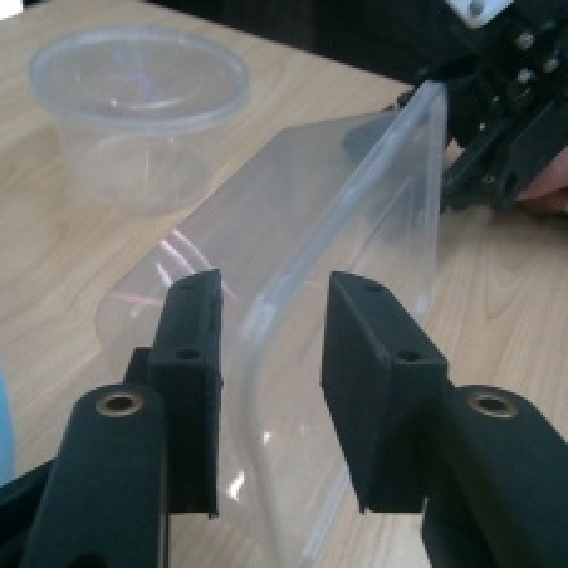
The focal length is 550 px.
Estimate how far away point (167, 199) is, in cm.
33.0
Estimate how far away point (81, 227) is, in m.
0.306
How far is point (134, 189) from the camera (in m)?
0.329
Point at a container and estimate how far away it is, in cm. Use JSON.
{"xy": [139, 89], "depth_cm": 31.0}
